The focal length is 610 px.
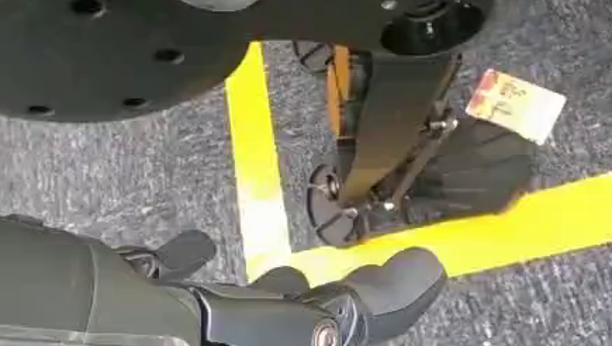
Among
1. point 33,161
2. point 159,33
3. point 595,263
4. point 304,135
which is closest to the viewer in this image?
point 159,33

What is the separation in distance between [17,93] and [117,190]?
0.72 m

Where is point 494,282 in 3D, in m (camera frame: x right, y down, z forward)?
(0.183, 0.105, 0.614)

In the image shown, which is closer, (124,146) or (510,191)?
(510,191)

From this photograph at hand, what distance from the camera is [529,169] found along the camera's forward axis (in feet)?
2.02

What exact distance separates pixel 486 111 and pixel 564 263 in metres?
0.17

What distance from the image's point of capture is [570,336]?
576mm

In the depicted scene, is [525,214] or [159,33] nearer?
[159,33]

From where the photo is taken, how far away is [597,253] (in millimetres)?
580

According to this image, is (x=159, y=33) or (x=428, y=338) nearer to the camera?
(x=159, y=33)

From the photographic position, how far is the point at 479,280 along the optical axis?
621 mm

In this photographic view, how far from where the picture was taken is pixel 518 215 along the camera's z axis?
61.6 centimetres

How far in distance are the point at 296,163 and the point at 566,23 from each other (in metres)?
0.34

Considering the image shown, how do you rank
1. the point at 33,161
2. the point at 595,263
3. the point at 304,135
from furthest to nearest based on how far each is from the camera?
the point at 33,161
the point at 304,135
the point at 595,263

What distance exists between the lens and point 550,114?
0.62m

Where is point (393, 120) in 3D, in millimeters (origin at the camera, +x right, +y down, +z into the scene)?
(57, -36, 404)

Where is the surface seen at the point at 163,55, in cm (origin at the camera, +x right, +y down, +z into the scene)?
(-4.4, -3.6, 18.3)

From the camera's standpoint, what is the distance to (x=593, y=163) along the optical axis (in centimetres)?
59.7

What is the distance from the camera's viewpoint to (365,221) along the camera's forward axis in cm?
67.4

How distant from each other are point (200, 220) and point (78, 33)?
65.4 cm

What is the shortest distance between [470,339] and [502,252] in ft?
0.29

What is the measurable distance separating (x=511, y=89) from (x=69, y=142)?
67.1 centimetres

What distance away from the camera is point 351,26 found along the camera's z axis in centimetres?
26.4
